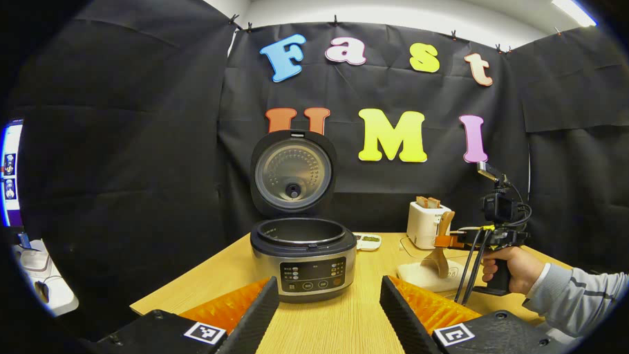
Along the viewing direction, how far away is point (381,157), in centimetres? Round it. 99 centimetres.
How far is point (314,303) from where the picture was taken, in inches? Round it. 16 inches.
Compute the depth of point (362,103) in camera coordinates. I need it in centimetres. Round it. 100 centimetres.
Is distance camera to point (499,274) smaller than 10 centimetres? No.
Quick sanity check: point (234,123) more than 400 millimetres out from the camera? Yes.
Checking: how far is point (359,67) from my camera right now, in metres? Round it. 0.99 metres.
